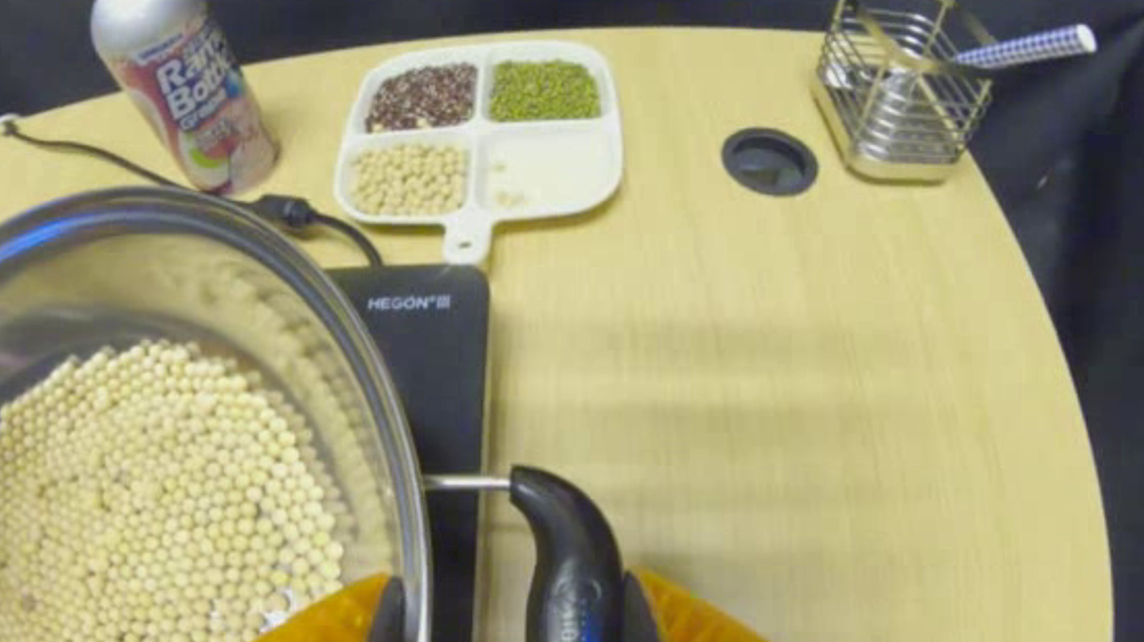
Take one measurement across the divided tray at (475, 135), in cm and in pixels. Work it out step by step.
Actual size ≈ 16.1 cm
Opposite edges: (335, 167), (622, 138)
Apparent size = √((622 − 335)² + (167 − 138)²) = 288 px
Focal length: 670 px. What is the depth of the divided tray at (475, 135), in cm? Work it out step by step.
Depth = focal length × actual size ÷ apparent size = 670 × 16.1 ÷ 288 = 37.5 cm
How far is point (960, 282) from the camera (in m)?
0.278
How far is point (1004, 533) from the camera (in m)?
0.213
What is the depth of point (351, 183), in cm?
35.4
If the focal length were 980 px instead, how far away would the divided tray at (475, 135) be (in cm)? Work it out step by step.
Depth = focal length × actual size ÷ apparent size = 980 × 16.1 ÷ 288 = 54.8 cm
